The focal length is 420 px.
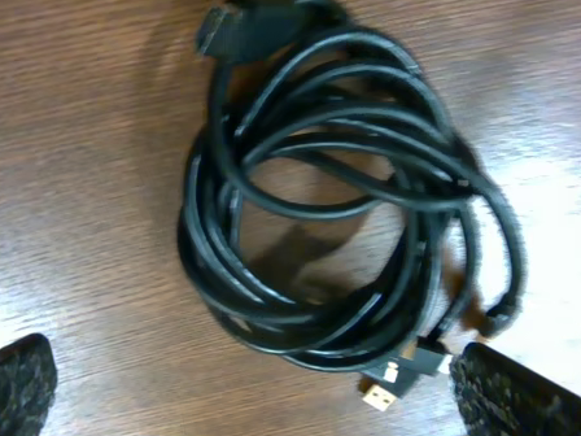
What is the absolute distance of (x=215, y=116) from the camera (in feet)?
0.473

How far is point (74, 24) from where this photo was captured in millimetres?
138

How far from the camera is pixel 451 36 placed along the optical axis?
0.543 feet

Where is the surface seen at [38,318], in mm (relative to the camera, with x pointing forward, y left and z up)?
(170, 106, -42)

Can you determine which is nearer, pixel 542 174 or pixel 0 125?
pixel 0 125

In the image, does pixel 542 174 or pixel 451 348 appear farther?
pixel 451 348

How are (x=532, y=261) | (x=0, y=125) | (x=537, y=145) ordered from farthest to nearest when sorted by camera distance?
(x=532, y=261)
(x=537, y=145)
(x=0, y=125)

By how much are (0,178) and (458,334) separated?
21.5 centimetres

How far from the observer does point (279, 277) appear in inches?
7.30

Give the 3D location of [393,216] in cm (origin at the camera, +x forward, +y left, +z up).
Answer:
(18.7, -4.4, 0.1)

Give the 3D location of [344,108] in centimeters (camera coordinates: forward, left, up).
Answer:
(14.8, -1.9, 3.8)

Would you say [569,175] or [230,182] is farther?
[569,175]

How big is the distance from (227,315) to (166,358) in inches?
1.52

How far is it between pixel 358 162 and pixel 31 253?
136 millimetres

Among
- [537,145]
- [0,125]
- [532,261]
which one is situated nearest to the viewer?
[0,125]

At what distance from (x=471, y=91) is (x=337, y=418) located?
0.553ft

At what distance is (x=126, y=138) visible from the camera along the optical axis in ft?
0.505

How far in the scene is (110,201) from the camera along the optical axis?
0.160 m

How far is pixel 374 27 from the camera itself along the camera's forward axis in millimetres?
158

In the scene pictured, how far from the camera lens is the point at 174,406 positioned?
0.650 feet

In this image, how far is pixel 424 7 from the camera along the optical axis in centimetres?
16.0

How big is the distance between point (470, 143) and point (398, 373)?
4.46 inches
